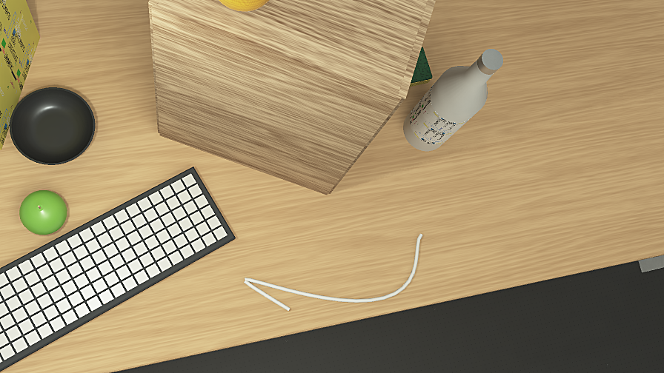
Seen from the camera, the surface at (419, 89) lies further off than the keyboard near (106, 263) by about 0.2 meters.
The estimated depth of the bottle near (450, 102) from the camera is 1.1 meters.
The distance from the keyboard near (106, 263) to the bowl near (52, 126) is 0.2 meters.
